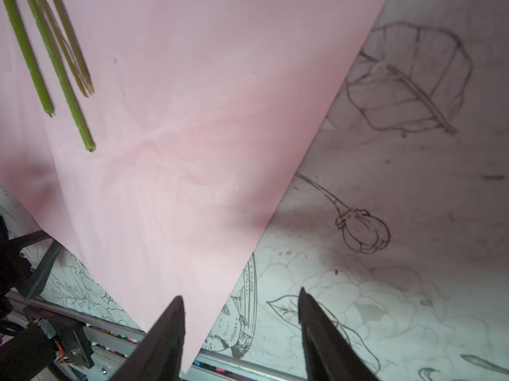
How far is the pink wrapping paper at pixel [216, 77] displaced vertically from the end effector's aim, in the end effector frame?
A: up: 84 millimeters
B: down: 84 millimeters
-> A
how far do the fingers have to go forward to get to the pink wrapping paper
A: 59 millimeters
B: 41 millimeters
-> A
What lateral correction lines the TCP up with the pink wrapping paper in millimeters?
-> Left: 11 millimeters
